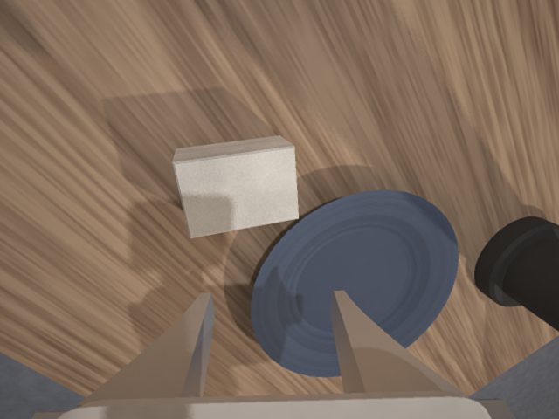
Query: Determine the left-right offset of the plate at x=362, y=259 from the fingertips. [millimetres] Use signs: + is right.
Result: 73
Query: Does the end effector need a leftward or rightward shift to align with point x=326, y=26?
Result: right
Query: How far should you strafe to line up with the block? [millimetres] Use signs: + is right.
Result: -19
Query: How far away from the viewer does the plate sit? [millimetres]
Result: 255
